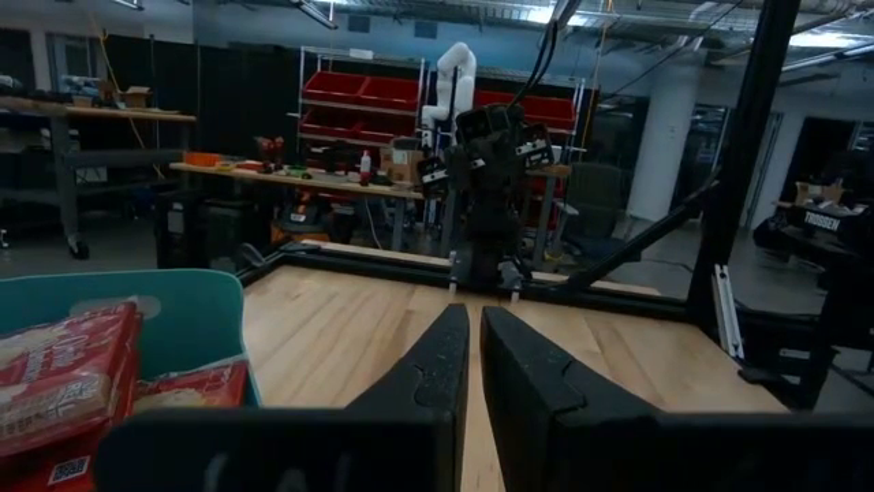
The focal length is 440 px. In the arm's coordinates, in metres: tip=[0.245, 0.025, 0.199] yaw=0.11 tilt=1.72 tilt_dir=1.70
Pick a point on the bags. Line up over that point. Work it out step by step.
Bags: at (62, 390)
Going straight down, the gripper lands: below the image
Gap right in the image ≈ -0.188 m
Gap up in the image ≈ 0.096 m
Image right, in the arm's axes = (cos(yaw), sin(yaw)) = (cos(0.11), sin(0.11)) = (0.994, 0.110)
Image up, in the arm's axes = (-sin(yaw), cos(yaw)) = (-0.110, 0.994)
Move = gap right · image right + gap up · image up = -0.188 · (0.994, 0.110) + 0.096 · (-0.110, 0.994) = (-0.197, 0.075) m
New position = tip + move = (0.245, 0.025) + (-0.197, 0.075) = (0.048, 0.100) m
Length of the move = √((-0.197)² + 0.075²) = 0.211 m
Lined up to begin with (within 0.02 m)? 0.211 ≥ 0.02, so no
